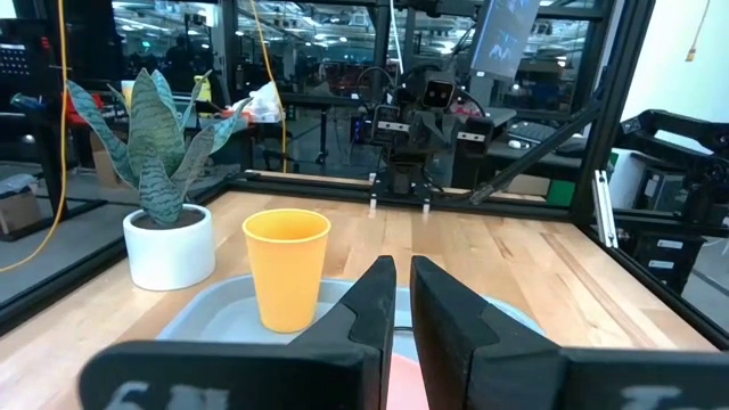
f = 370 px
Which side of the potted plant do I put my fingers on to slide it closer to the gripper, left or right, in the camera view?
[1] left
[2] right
1
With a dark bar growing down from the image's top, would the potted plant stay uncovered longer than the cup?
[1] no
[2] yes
1
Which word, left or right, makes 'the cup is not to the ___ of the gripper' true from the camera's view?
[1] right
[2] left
1
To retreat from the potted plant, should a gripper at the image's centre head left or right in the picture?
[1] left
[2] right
2
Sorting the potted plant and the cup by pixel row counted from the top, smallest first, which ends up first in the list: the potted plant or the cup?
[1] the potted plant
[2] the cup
1
